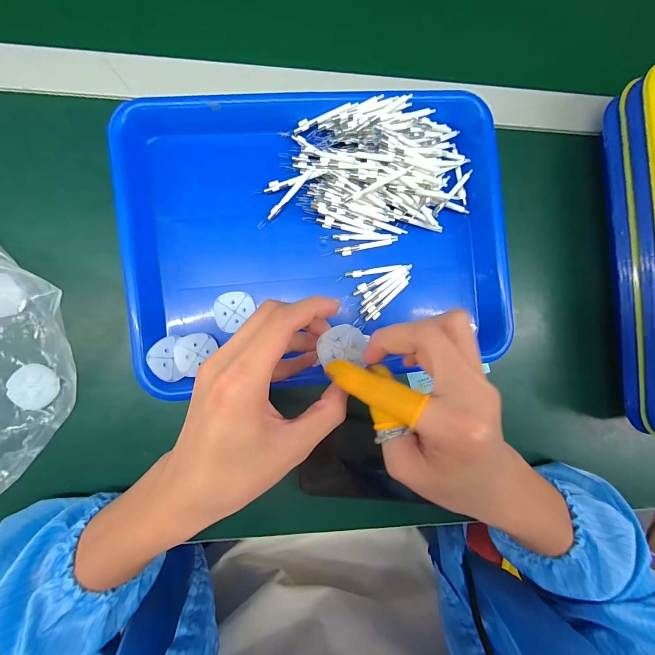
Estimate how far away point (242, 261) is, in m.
0.262
